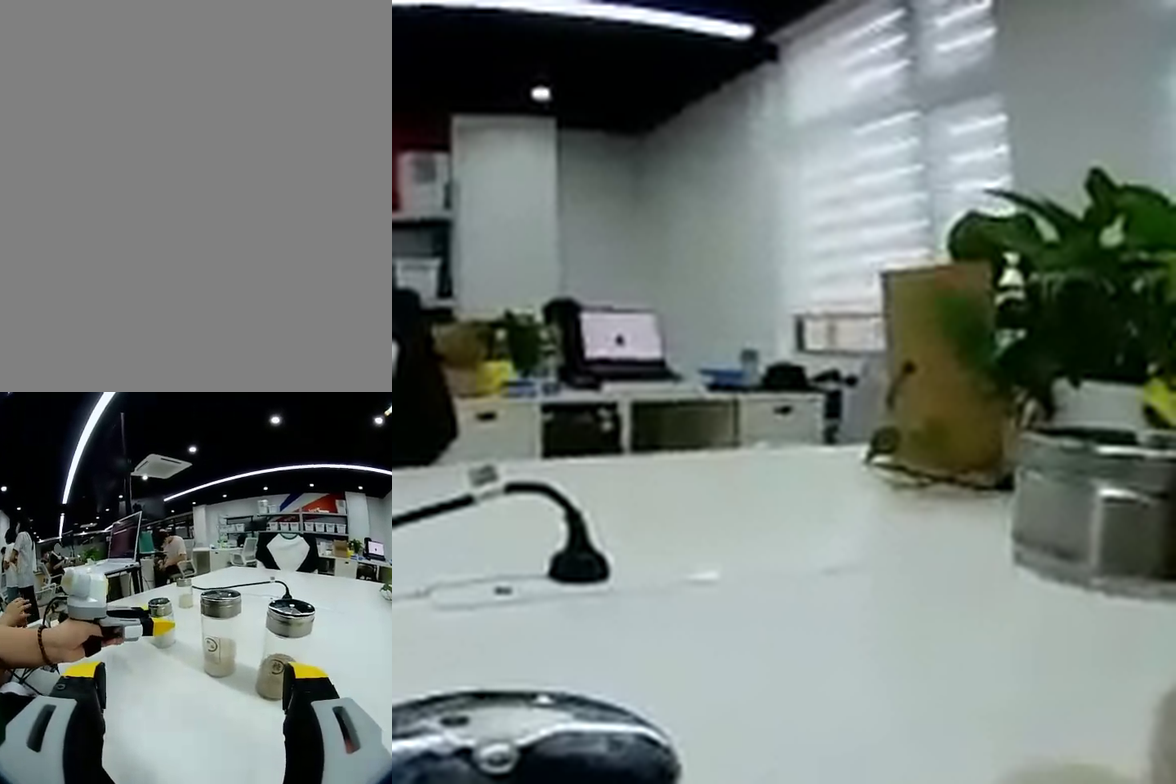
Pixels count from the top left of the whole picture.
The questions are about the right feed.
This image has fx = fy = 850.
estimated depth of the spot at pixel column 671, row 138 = 5.5 m.
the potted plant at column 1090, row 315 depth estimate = 0.9 m.
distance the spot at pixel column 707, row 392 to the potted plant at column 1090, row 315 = 2.5 m.
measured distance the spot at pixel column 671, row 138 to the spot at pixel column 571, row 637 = 5.5 m.
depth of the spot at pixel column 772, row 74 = 4.4 m.
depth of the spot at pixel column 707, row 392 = 3.2 m.
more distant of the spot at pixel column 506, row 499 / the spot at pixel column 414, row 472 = The spot at pixel column 414, row 472.
